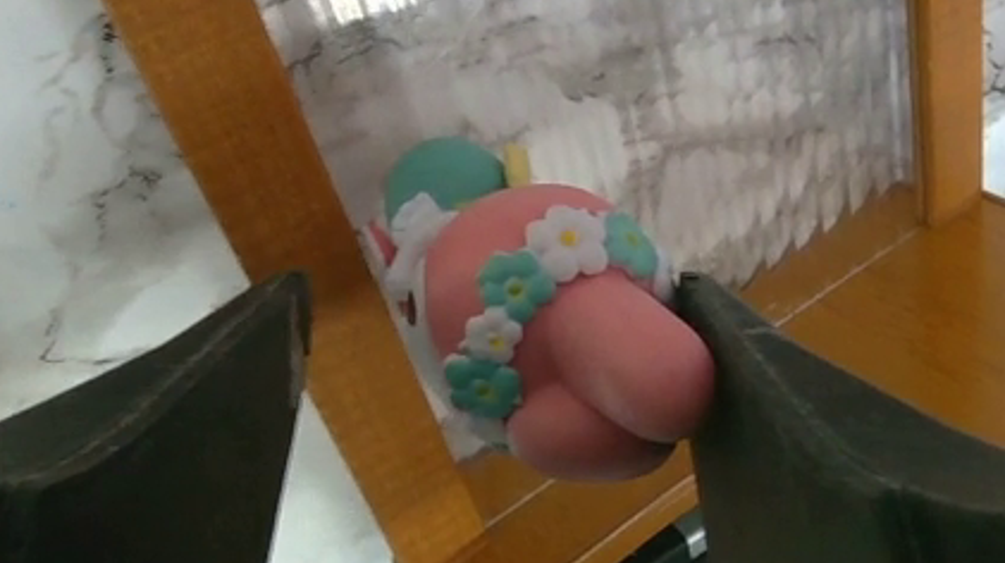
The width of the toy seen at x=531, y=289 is 3.7 centimeters.
